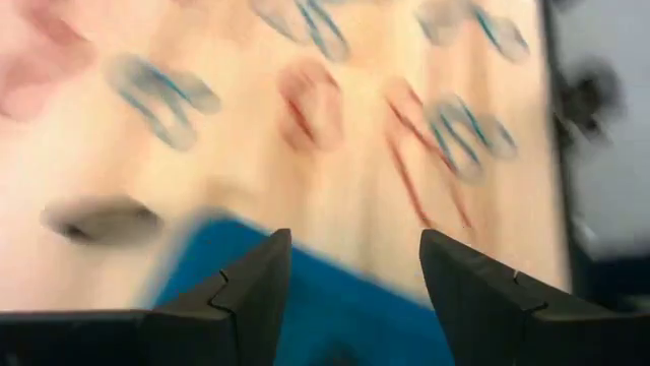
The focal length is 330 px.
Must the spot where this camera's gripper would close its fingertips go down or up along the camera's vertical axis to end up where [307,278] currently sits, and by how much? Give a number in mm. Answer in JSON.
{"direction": "down", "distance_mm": 49}

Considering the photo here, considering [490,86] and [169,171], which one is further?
[490,86]

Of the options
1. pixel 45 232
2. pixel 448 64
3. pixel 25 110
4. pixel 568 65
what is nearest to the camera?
pixel 45 232

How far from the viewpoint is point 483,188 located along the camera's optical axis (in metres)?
0.30

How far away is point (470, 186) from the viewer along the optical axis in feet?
0.97

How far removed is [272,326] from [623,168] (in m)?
0.41

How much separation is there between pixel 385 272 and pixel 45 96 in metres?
0.30

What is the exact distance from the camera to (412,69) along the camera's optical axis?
32.6 centimetres

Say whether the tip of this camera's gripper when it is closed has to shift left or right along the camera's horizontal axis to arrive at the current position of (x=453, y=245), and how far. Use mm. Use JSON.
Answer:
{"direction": "right", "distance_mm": 25}

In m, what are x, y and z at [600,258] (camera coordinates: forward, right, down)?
(0.296, 0.249, 0.066)

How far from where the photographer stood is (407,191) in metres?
0.28

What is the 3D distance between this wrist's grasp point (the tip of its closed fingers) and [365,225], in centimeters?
16.0

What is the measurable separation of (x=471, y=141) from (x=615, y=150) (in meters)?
0.16

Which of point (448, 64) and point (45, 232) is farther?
point (448, 64)

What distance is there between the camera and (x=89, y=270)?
22.2 cm

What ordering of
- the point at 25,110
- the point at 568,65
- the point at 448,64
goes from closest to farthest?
the point at 25,110 → the point at 448,64 → the point at 568,65

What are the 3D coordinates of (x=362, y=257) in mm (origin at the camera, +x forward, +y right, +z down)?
(259, 27, 56)

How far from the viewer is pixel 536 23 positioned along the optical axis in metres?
0.38

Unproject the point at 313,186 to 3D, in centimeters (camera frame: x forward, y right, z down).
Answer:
(27.0, -1.2, 0.0)

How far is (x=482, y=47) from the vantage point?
35.3 centimetres

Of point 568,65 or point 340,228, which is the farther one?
point 568,65

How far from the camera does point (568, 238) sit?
0.979 feet

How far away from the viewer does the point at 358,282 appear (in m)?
0.20

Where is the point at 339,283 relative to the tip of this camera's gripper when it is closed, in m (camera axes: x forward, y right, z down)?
(0.114, -0.002, 0.047)

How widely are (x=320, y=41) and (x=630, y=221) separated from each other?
346 mm

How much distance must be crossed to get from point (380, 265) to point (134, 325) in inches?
9.42

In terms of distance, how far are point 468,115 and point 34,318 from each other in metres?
0.34
